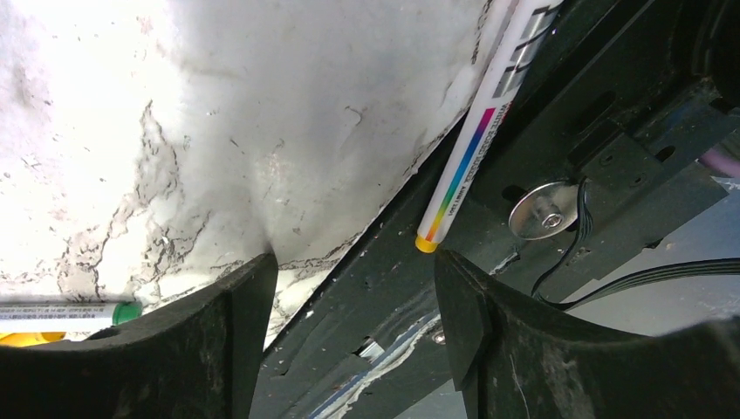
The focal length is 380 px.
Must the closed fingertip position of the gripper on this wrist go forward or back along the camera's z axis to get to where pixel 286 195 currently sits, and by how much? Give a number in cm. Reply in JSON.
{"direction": "back", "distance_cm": 1.8}

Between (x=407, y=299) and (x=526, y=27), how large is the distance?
130 millimetres

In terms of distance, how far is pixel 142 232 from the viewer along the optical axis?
0.430 feet

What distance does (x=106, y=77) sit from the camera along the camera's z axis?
9.5cm

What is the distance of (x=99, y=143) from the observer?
0.351 feet

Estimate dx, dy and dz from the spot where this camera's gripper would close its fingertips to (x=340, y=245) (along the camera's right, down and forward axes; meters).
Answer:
(-0.006, -0.005, 0.002)

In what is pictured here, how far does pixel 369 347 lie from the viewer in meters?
0.212

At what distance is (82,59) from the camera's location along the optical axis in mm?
92

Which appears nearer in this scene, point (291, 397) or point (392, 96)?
point (392, 96)

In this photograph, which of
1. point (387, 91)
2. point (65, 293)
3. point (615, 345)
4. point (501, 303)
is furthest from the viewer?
point (65, 293)

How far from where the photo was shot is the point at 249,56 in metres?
0.098

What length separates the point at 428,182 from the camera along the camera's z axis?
0.138 metres

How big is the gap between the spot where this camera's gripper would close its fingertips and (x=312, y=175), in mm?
40

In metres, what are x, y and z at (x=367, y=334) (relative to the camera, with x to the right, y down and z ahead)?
(-0.003, 0.066, 0.203)

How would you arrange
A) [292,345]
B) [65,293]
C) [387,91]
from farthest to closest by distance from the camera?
[292,345], [65,293], [387,91]

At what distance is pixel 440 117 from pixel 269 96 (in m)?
0.052

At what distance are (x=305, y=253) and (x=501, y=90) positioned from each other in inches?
3.65

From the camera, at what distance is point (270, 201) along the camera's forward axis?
5.15 inches

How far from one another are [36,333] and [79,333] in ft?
0.049

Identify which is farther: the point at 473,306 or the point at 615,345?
the point at 473,306

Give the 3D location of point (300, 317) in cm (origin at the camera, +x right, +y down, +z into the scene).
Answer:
(-3.5, 5.1, 18.4)

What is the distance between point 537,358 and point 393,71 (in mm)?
81

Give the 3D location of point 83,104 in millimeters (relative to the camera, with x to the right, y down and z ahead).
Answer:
(-77, -29, 99)

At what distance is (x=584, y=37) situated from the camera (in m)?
0.105

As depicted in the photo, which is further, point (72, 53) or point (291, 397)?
point (291, 397)

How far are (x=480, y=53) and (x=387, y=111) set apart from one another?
0.102 feet

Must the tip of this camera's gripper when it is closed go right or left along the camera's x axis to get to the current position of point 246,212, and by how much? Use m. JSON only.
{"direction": "left", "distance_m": 0.037}
